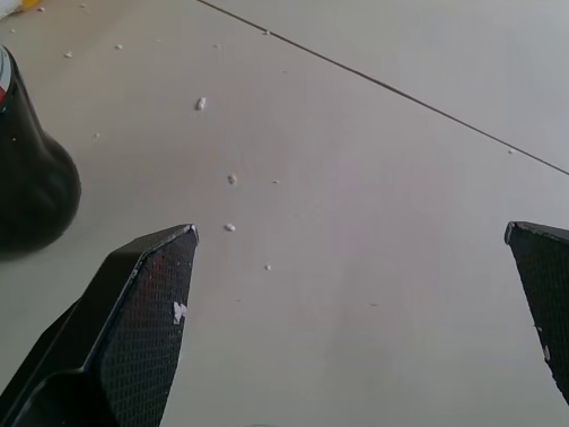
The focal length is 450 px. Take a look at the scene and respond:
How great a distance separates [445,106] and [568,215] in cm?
8.7

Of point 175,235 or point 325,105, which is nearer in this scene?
point 175,235

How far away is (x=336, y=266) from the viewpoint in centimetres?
19.5

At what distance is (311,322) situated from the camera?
0.589ft

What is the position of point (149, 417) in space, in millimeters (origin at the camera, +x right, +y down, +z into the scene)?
(-21, 32, 71)

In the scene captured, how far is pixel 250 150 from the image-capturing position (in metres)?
0.222

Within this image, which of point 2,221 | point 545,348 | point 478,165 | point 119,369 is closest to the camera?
point 119,369

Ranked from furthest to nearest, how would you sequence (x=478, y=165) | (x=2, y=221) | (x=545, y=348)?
(x=478, y=165), (x=2, y=221), (x=545, y=348)

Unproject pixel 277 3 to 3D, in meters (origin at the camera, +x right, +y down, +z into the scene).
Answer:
(-0.005, -0.130, 0.277)

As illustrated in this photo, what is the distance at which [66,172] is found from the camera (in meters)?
0.189

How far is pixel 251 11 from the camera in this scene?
0.271 meters

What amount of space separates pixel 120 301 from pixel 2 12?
9.58 inches

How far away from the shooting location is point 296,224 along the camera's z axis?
0.204m

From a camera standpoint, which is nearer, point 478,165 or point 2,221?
point 2,221

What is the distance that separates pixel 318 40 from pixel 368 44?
3.1 centimetres

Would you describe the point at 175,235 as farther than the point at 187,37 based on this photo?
No

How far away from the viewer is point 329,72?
0.255m

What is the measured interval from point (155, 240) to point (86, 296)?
0.064 feet

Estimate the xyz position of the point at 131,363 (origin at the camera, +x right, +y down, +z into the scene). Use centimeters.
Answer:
(-2.3, 2.2, 6.6)

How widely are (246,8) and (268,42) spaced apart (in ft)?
0.099

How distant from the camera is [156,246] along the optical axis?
0.080 meters

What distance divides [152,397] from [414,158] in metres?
0.194

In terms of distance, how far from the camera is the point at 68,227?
189mm
